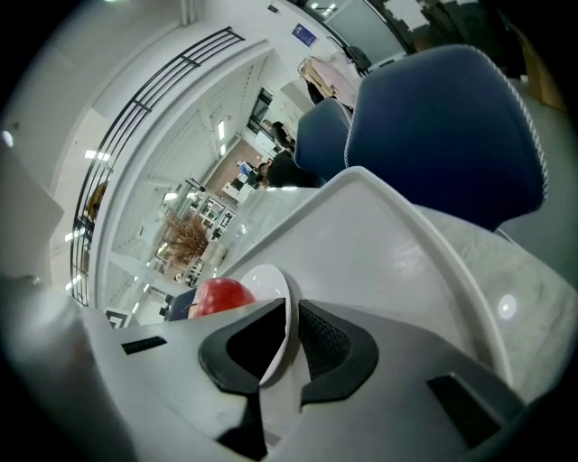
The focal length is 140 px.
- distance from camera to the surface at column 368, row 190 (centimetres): 12.5
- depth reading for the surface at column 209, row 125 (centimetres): 275.7
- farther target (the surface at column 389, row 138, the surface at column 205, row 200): surface at column 205, row 200
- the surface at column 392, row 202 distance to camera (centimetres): 9.7
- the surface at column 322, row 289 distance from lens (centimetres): 11.5
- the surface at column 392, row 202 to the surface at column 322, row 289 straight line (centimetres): 9.6
